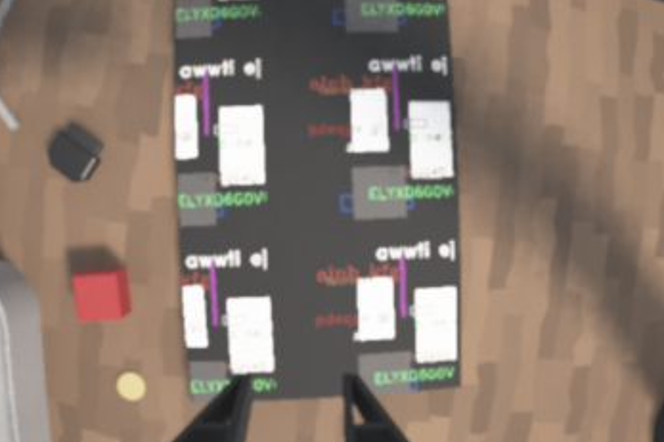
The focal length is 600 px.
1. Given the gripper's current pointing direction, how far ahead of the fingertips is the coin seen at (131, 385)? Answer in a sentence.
Projected onto the approach axis, the distance from the fingertips to the coin seen at (131, 385) comes to 0.183 m.
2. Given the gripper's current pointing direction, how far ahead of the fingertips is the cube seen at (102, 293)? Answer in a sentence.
Projected onto the approach axis, the distance from the fingertips to the cube seen at (102, 293) comes to 0.176 m.
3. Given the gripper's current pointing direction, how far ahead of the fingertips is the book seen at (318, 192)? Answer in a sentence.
Projected onto the approach axis, the distance from the fingertips to the book seen at (318, 192) comes to 0.219 m.
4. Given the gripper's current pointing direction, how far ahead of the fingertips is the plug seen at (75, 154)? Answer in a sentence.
Projected onto the approach axis, the distance from the fingertips to the plug seen at (75, 154) comes to 0.212 m.
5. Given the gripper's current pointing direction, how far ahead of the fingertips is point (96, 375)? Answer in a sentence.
Projected onto the approach axis, the distance from the fingertips to point (96, 375) comes to 0.185 m.
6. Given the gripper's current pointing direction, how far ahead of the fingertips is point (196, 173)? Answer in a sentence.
Projected onto the approach axis, the distance from the fingertips to point (196, 173) comes to 0.217 m.
